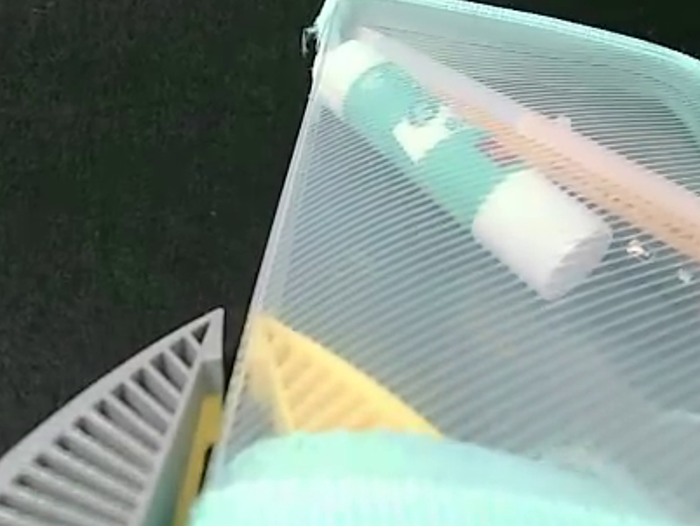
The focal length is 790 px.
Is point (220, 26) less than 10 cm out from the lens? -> Nope
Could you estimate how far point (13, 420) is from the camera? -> Approximately 24.8 cm
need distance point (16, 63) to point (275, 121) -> Approximately 8.3 cm
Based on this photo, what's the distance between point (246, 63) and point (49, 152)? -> Approximately 6.8 cm
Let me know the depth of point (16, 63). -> Approximately 23.5 cm
